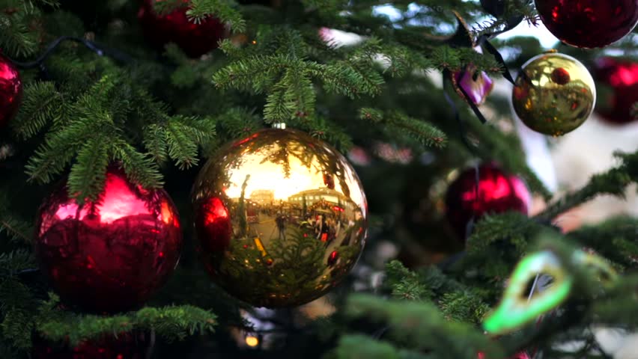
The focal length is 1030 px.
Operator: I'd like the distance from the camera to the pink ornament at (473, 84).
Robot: Roughly 41.6in.
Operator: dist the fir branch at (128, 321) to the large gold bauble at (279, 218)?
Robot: Roughly 6.2in.
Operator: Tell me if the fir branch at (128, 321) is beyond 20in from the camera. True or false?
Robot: True.
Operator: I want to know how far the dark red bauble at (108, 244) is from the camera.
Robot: Roughly 35.0in.
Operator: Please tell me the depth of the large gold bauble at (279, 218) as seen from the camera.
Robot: Roughly 35.7in.
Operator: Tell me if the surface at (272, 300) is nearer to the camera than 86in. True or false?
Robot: True.
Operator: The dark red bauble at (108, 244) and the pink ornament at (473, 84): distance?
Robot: Roughly 16.1in.
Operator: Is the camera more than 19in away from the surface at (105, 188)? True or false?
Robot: True.
